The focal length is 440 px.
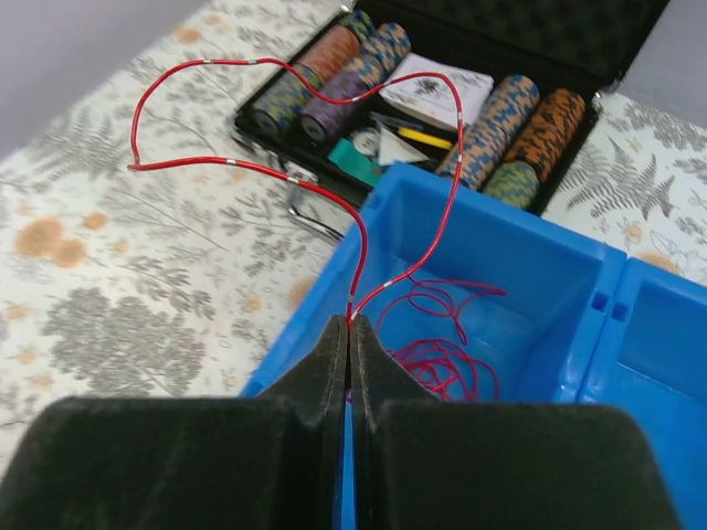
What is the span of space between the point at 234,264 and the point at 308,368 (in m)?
0.311

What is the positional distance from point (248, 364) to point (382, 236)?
0.499 ft

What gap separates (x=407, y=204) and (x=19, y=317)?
0.354 m

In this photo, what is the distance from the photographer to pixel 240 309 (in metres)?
0.370

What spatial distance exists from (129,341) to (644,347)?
39.3 centimetres

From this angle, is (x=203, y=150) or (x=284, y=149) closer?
(x=284, y=149)

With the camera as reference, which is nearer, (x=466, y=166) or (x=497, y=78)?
(x=466, y=166)

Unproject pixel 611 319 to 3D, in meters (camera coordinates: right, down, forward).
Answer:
(0.139, 0.027, 0.232)

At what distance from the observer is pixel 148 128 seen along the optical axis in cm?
47.1

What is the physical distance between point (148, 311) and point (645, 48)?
0.523m

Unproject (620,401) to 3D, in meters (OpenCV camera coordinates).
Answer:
(0.195, 0.097, 0.315)

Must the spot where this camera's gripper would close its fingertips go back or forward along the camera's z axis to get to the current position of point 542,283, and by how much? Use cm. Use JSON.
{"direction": "forward", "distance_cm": 13.9}

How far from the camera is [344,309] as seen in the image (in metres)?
0.289

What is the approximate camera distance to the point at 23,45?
1.549ft

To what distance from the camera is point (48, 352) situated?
1.196ft

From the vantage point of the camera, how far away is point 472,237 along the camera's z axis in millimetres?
293

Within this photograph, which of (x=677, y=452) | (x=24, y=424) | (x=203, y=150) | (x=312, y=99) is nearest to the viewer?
(x=677, y=452)

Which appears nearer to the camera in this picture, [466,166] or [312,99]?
[466,166]

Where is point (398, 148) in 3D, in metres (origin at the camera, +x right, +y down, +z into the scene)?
(0.041, -0.113, 0.402)

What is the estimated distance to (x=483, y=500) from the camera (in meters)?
0.029

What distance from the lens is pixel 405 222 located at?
319mm

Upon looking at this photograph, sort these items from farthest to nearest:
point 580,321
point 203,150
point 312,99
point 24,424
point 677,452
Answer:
point 203,150 → point 312,99 → point 24,424 → point 677,452 → point 580,321

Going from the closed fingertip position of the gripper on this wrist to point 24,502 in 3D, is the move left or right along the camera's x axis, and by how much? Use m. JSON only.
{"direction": "left", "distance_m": 0.021}

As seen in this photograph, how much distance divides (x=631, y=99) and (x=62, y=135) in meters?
0.612

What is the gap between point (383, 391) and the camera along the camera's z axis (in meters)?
0.082

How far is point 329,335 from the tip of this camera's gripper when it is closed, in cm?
2.9

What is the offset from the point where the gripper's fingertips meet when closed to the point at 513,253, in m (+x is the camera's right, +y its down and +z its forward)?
(0.105, -0.030, 0.133)
